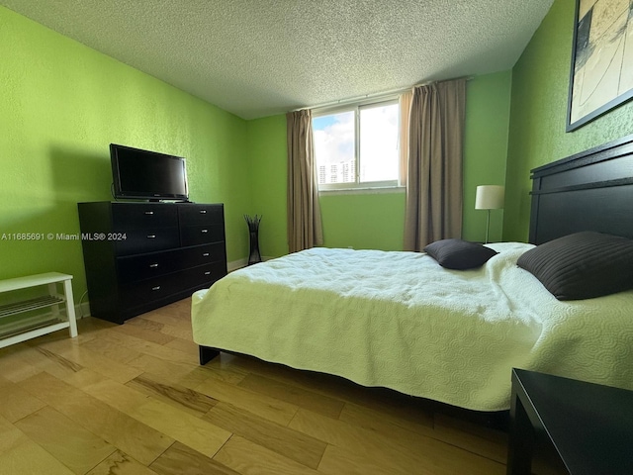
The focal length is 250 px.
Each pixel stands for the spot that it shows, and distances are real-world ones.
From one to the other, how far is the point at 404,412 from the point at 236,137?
405 centimetres

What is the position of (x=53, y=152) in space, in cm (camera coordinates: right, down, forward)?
(-216, -70, 205)

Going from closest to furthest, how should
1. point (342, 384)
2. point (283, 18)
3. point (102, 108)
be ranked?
1. point (342, 384)
2. point (283, 18)
3. point (102, 108)

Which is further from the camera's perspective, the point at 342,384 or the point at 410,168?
the point at 410,168

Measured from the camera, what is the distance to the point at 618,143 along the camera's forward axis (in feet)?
3.59

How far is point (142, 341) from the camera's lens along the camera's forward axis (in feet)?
5.86

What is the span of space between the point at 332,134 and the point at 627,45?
9.44 feet

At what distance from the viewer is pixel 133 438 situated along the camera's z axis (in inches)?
40.3

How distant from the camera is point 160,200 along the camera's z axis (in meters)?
2.68

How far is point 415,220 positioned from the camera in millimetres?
3229

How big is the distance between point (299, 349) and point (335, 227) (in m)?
2.63

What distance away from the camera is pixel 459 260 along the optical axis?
5.09ft

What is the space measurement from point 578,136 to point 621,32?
543mm

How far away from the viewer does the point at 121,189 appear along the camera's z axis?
2219mm

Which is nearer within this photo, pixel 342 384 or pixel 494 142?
pixel 342 384

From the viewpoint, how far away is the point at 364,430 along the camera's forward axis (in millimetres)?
1046

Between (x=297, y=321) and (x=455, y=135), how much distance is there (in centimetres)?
297

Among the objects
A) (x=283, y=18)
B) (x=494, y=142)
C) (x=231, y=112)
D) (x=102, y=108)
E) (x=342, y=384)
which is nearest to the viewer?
(x=342, y=384)

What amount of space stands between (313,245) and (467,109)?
262cm

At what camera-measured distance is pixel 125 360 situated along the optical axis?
1561mm

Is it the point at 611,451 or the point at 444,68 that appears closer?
the point at 611,451

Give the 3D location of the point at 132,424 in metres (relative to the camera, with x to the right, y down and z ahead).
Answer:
(-0.81, 0.82, 1.09)

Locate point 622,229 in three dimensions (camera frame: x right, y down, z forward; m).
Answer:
(1.35, -0.04, 1.10)
